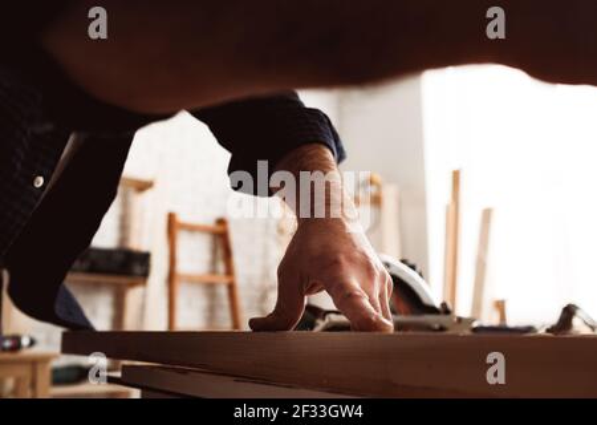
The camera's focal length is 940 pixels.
[INFO] width across the wooden bar at 453,242: 0.06m
[INFO] depth at the wooden bar at 453,242: 4.06m
